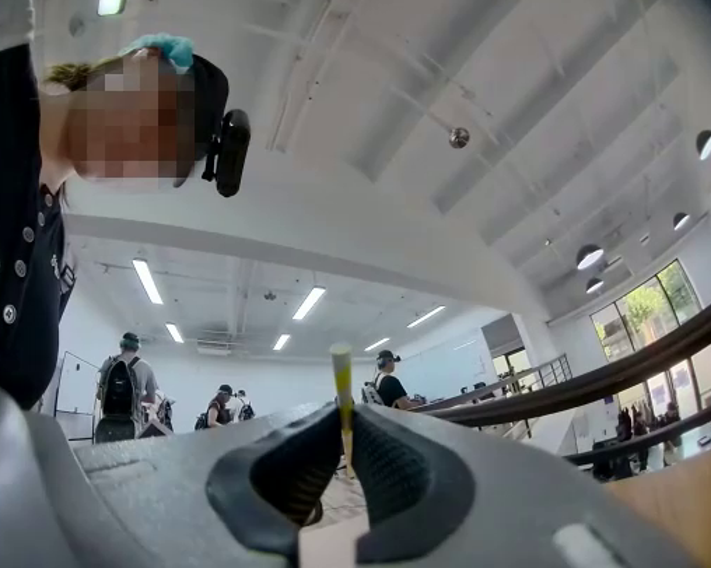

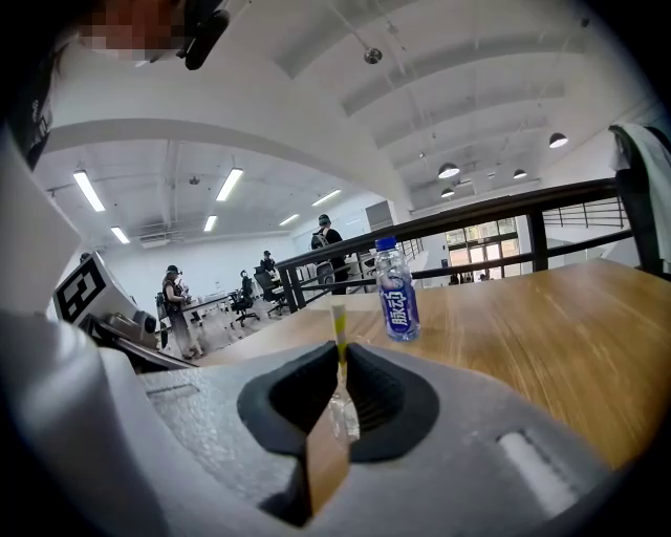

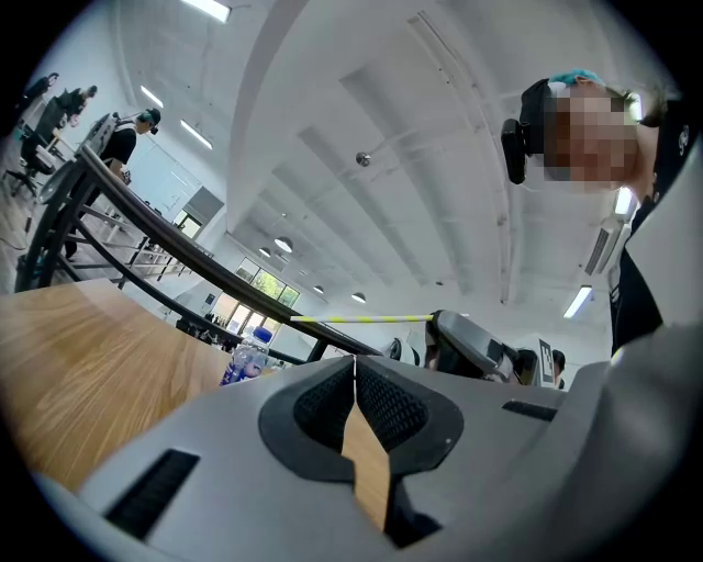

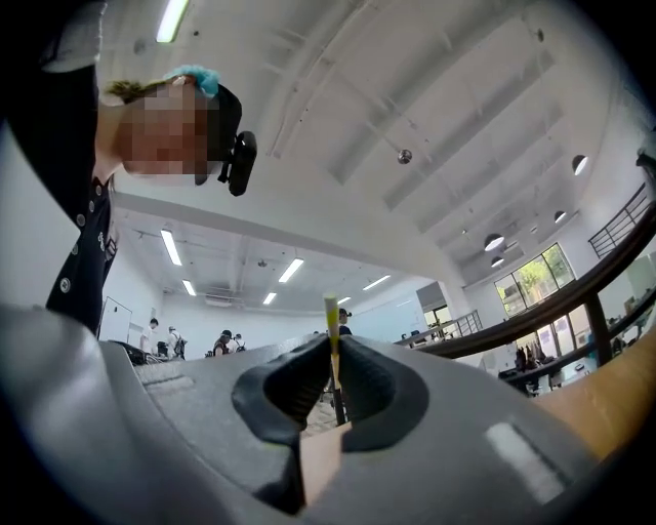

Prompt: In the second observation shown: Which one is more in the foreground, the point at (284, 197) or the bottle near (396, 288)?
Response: Of the bottle near (396, 288) and the point at (284, 197), the one nearer the lens is the bottle near (396, 288).

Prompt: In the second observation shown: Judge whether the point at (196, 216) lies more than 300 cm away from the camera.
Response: yes

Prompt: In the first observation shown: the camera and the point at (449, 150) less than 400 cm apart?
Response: yes

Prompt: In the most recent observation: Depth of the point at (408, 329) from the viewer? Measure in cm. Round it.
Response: The point at (408, 329) sits 449 cm from the camera.

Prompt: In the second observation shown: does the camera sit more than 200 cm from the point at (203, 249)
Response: yes

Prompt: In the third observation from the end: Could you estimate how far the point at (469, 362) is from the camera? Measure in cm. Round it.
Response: The estimated depth of the point at (469, 362) from the camera is 18 cm.

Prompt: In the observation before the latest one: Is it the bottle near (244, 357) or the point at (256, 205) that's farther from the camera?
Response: Out of the bottle near (244, 357) and the point at (256, 205), the one further from the camera is the point at (256, 205).

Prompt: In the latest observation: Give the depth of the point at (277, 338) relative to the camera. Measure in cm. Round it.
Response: Measured from the camera, the point at (277, 338) is 566 cm away.

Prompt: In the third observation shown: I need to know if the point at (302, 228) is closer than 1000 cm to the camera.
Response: yes

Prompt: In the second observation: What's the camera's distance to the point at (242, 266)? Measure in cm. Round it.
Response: Along the camera's viewing axis, the point at (242, 266) is 555 cm out.

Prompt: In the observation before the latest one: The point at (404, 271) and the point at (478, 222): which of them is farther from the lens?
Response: Seen from the camera, of the point at (404, 271) and the point at (478, 222) the further one is the point at (404, 271).

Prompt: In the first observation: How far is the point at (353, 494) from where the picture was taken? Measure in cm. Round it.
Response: The camera sees the point at (353, 494) at a depth of 189 cm.

